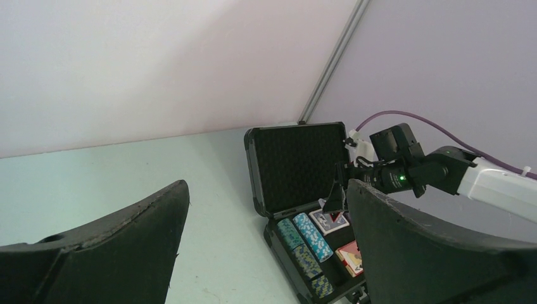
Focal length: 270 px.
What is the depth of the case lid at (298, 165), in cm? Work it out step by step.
Real span ≈ 21.5 cm
Opposite edges: (293, 125), (304, 209)
Span in the image = √((304 - 293)² + (209 - 125)²) = 85 px
Distance from the camera = focal length · real span / span in the image = 270 · 21.5 / 85 = 68.3 cm
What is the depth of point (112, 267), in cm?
7.7
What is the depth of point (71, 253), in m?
0.06
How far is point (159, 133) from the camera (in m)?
0.77
